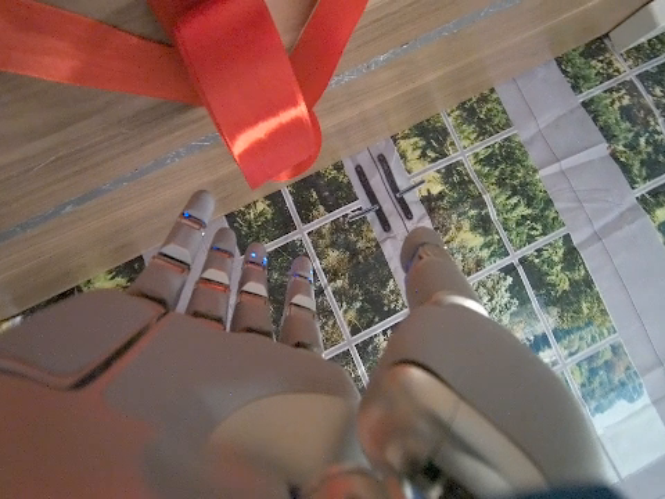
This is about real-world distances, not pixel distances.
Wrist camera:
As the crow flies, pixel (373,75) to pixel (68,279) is 49.4 centimetres.
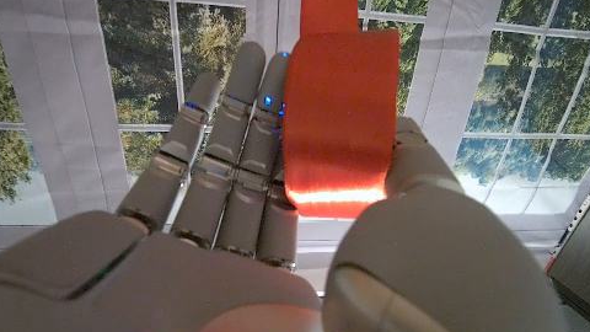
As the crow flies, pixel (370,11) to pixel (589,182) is 73.9 centimetres.
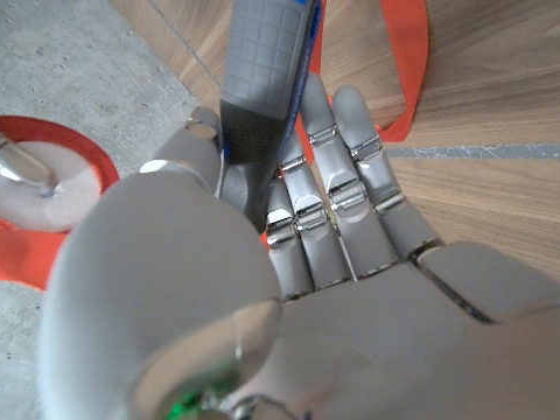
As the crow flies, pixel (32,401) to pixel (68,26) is 88.1 centimetres.
